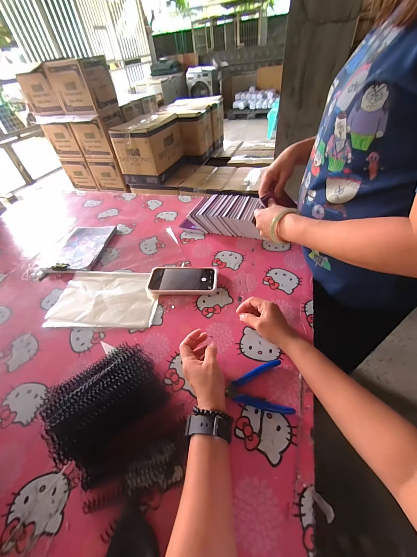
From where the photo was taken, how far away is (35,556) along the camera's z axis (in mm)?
285

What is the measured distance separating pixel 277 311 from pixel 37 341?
0.520 m

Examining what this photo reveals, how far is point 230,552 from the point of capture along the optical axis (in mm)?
251

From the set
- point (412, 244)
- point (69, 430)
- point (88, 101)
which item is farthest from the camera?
point (88, 101)

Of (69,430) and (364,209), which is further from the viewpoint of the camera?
(364,209)

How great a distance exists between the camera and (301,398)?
1.255ft

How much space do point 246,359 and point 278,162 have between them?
0.470 meters

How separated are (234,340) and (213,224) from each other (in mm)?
373

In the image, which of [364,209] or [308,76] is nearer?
[364,209]

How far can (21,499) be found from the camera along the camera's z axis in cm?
32.4

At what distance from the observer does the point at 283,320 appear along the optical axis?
43.3 centimetres

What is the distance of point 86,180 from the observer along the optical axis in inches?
81.15

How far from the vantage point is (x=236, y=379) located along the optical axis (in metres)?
0.410

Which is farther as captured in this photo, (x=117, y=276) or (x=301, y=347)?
(x=117, y=276)

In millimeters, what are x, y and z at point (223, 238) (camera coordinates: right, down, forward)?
(45, -122, 701)

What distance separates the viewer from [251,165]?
1.964m

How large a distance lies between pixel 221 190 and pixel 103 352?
1.445 metres

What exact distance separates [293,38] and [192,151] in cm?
107.7

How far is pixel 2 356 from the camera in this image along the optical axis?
0.486 metres

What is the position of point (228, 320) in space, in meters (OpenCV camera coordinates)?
(0.043, 0.091, 0.497)

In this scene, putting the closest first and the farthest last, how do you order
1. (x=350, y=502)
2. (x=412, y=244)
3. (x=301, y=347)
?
1. (x=412, y=244)
2. (x=301, y=347)
3. (x=350, y=502)

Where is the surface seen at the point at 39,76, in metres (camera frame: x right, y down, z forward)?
(-1.166, -1.392, 1.586)

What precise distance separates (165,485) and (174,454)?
0.116ft
